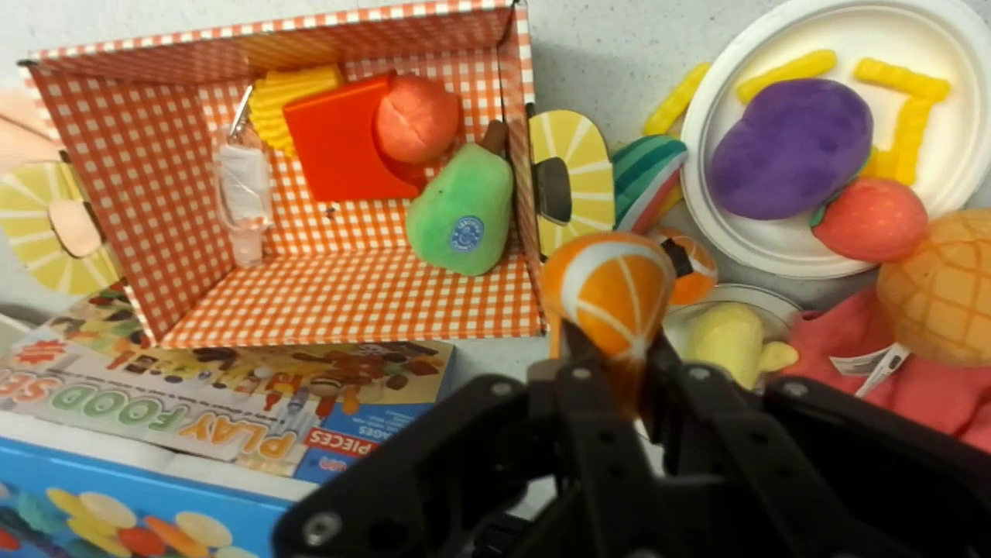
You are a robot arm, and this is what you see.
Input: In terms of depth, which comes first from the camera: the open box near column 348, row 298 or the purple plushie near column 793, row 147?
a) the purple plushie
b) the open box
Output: a) the purple plushie
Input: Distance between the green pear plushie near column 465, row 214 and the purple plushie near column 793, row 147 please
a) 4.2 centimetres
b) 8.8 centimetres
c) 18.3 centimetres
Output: c) 18.3 centimetres
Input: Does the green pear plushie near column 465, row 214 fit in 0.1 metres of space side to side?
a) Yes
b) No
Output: a) Yes
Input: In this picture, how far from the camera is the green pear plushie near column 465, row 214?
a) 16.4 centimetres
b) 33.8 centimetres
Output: b) 33.8 centimetres
